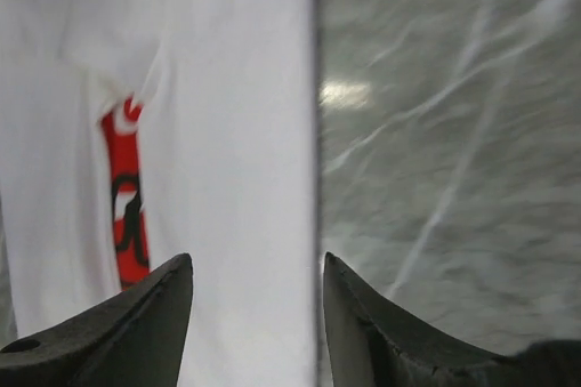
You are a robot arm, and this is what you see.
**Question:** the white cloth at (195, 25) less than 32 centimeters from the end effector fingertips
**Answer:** Yes

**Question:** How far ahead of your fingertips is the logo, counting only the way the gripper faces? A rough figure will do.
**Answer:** Only counting the approach direction, the logo is forward of the fingertip plane by 15 centimeters.

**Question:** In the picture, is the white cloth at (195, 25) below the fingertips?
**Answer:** No.

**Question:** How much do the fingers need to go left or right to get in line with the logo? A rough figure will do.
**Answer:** I need to move sideways to line up with the logo, and the move is 10 centimeters to the left.

